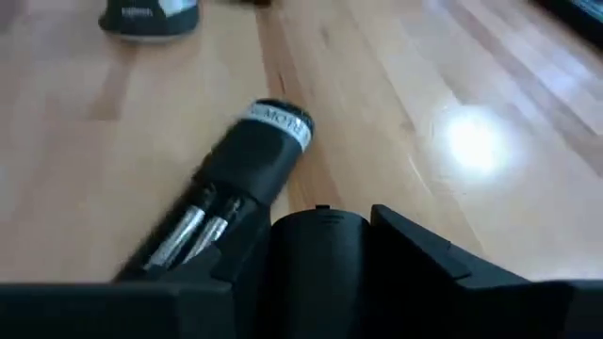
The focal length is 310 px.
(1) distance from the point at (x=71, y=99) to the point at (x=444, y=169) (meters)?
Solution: 0.239
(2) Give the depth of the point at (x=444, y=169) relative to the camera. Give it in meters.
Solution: 0.189
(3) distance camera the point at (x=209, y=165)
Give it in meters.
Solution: 0.149
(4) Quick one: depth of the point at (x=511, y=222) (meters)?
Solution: 0.169
